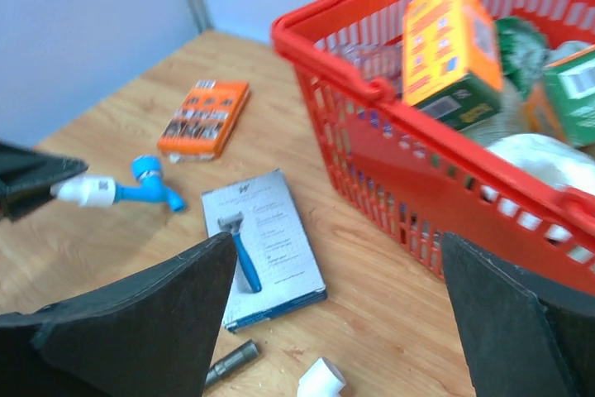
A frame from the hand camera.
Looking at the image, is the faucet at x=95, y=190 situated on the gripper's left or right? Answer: It's left for the faucet at x=95, y=190.
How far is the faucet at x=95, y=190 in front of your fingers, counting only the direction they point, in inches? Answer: Estimated 7.0 in.
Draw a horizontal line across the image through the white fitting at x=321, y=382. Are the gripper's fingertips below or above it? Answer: In the image, the gripper's fingertips are above the white fitting at x=321, y=382.
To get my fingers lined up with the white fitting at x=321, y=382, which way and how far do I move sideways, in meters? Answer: Best guess: 0.011 m to the left.
